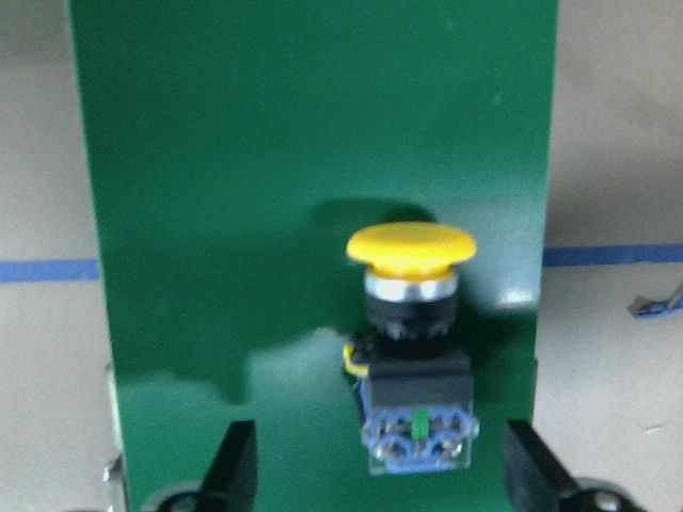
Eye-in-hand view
estimated depth of the yellow-capped button: 15 cm
